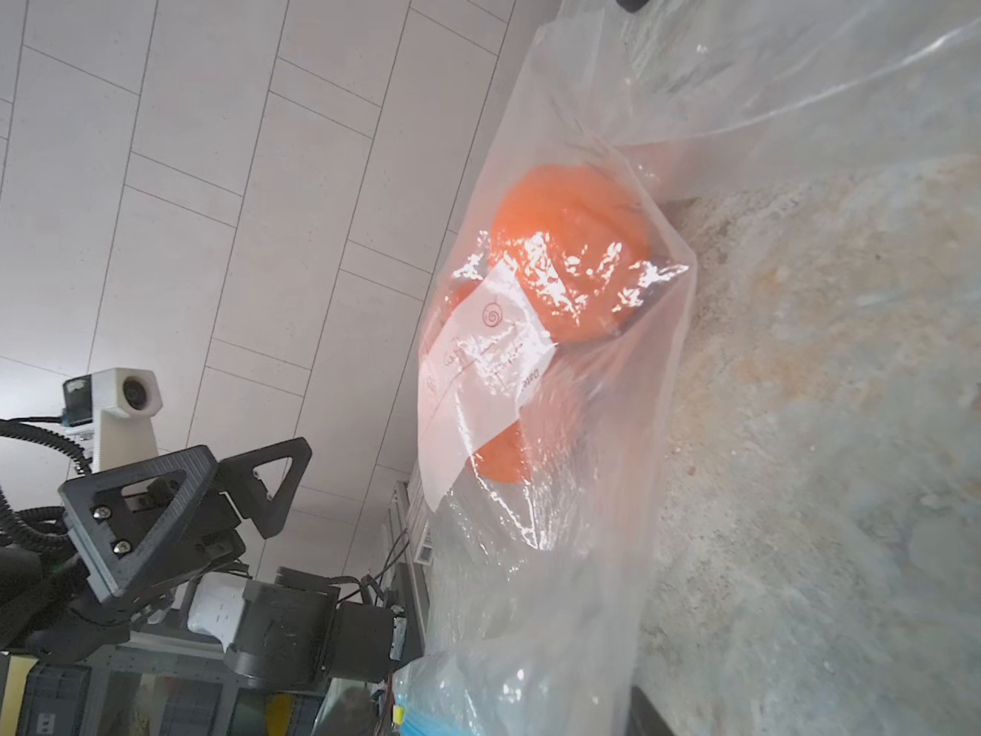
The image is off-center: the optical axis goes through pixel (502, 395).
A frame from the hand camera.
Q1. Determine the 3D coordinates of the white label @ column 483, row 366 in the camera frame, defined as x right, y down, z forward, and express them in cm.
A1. -0.6, -2.1, 24.7

